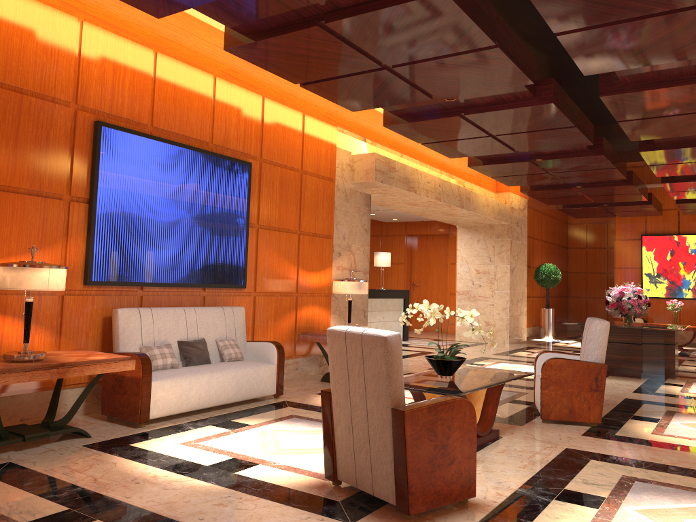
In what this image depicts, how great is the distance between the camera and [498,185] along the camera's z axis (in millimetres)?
14125

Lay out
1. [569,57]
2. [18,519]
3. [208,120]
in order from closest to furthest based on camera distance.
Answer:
[18,519] < [208,120] < [569,57]

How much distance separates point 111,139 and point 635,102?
17.7 ft

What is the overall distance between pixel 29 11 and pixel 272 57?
79.3 inches

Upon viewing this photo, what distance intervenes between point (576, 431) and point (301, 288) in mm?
3798

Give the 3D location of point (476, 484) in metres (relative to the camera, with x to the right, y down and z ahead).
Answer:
(0.72, 1.39, 3.37)

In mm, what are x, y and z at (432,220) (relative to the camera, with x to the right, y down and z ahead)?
(2167, -419, 15421)

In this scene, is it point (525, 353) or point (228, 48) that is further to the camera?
point (525, 353)

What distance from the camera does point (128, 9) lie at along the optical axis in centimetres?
570

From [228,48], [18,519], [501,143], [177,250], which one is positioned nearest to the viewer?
[18,519]

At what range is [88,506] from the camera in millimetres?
3167

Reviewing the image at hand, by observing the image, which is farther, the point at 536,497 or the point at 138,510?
the point at 536,497

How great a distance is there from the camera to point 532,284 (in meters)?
16.4

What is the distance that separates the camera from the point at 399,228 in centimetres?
1698

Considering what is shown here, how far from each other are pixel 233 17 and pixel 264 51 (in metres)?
0.51

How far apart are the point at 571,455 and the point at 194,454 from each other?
108 inches

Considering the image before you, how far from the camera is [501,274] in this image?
45.7ft

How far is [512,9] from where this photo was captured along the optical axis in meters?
6.36

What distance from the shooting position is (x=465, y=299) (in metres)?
14.3

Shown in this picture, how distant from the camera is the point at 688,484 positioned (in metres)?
3.85

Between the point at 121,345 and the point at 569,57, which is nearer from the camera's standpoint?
the point at 121,345

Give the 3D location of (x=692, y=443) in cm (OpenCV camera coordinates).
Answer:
(282, 169, 494)

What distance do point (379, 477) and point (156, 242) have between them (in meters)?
3.51
